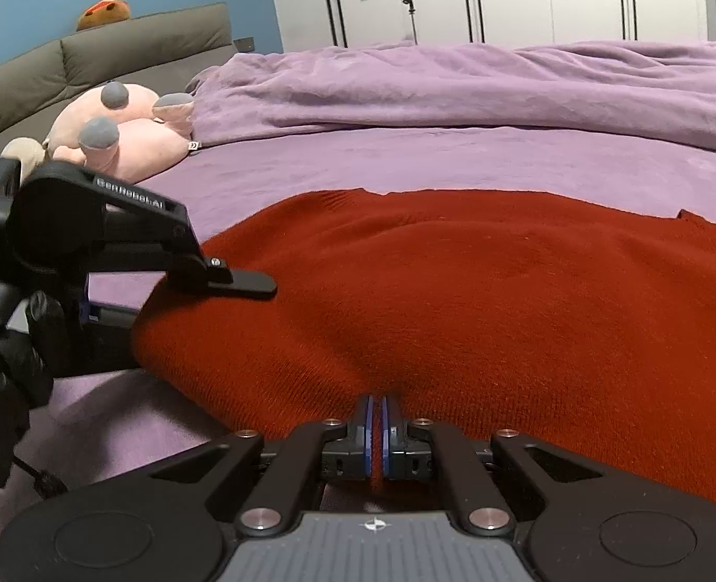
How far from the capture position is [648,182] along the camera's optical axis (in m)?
0.326

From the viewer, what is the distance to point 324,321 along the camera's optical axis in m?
0.174

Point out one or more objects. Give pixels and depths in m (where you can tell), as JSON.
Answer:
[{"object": "heaped blanket", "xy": [474, 92], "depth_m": 0.551}, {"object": "red knit", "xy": [500, 300]}, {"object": "plush toy", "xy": [126, 139], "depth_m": 0.679}, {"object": "notch", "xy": [682, 217], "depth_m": 0.231}, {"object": "bed", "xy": [422, 170], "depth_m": 0.419}]

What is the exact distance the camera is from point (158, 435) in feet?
0.552

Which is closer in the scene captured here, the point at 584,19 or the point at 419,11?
the point at 584,19

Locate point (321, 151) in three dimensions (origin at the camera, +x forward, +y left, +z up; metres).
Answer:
(0.559, 0.057, 0.211)

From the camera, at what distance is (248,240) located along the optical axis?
251 mm

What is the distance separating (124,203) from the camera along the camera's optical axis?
14.1 cm

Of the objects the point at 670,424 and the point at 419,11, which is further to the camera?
the point at 419,11

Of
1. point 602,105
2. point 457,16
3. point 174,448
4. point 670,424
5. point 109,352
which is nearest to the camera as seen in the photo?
point 670,424

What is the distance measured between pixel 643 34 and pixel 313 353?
2.154m

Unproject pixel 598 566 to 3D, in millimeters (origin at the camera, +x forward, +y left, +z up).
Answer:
(39, -36, -41)

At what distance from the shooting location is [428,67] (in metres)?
0.706

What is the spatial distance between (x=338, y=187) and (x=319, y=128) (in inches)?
13.51

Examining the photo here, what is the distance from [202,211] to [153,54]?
130.3cm

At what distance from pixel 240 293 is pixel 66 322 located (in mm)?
102

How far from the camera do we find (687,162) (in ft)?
1.191

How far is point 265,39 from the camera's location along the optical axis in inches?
78.75
